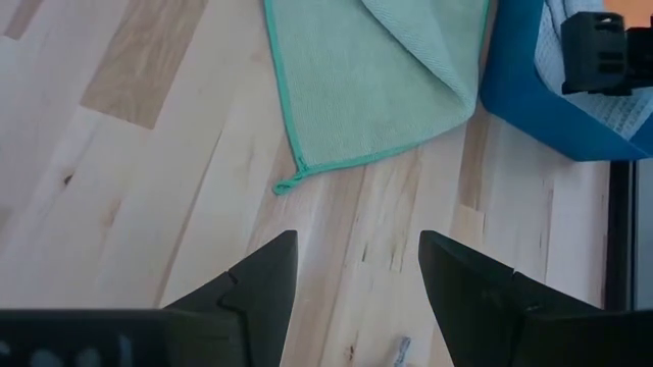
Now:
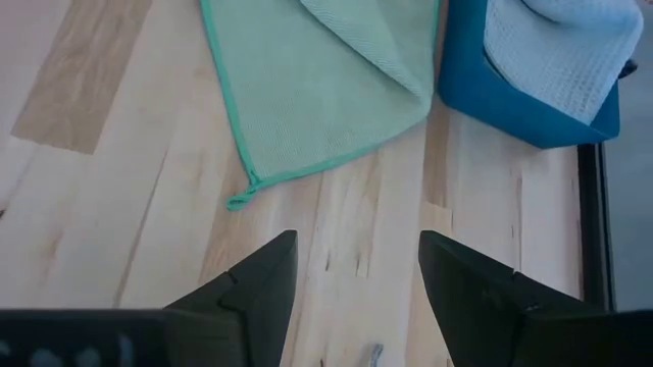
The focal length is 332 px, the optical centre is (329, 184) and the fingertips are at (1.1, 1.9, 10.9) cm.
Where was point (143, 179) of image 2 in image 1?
[197, 158]
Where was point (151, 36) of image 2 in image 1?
[213, 17]
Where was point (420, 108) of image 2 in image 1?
[464, 110]
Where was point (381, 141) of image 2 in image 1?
[423, 139]
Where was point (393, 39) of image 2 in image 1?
[443, 39]
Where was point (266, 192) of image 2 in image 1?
[311, 180]
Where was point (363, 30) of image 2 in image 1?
[415, 28]
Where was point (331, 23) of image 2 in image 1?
[385, 19]
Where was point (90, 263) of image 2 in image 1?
[144, 235]
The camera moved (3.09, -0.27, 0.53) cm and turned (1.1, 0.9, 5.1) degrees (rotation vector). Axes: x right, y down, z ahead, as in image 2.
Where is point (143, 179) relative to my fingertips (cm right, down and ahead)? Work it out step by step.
In image 1: (197, 158)
Lens distortion: small
Corrected for the turn = (197, 158) rotated by (-1.1, -0.9, -5.1) degrees = (190, 176)
Parallax in x = 190 − 143 = 47 px
Pixels from centre = 190 − 329 = -139 px
Depth = (focal length × move right − pixels from centre × move ahead) ÷ parallax = (332 × 3.09 − (-139) × 0.53) ÷ 47 = (1025.88 − (-73.67)) ÷ 47 = 1099.55 ÷ 47 = 23.4 cm
Right of the camera = (x − centre x) × depth ÷ focal length = (143 − 329) × 23.4 ÷ 332 = -13.1 cm
Down from the camera = (y − centre y) × depth ÷ focal length = (179 − 184) × 23.4 ÷ 332 = -0.4 cm
Offset = (right, down, depth) − fingertips = (-13.1, -0.4, 23.4) − (1.1, 1.9, 10.9) = (-14.2, -2.3, 12.5) cm
Is that point where the fingertips would close? no
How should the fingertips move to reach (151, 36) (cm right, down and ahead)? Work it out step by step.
In image 1: (213, 17)
Lens distortion: small
Corrected for the turn = (213, 17) rotated by (-1.1, -0.9, -5.1) degrees = (194, 35)
Parallax in x = 194 − 151 = 43 px
Pixels from centre = 194 − 329 = -135 px
Depth = (focal length × move right − pixels from centre × move ahead) ÷ parallax = (332 × 3.09 − (-135) × 0.53) ÷ 43 = (1025.88 − (-71.55)) ÷ 43 = 1097.43 ÷ 43 = 25.5 cm
Right of the camera ≈ -13.8 cm
Down from the camera ≈ -11.6 cm
Offset = (right, down, depth) − fingertips = (-13.8, -11.6, 25.5) − (1.1, 1.9, 10.9) = (-14.9, -13.5, 14.6) cm
Is that point where the fingertips would close? no
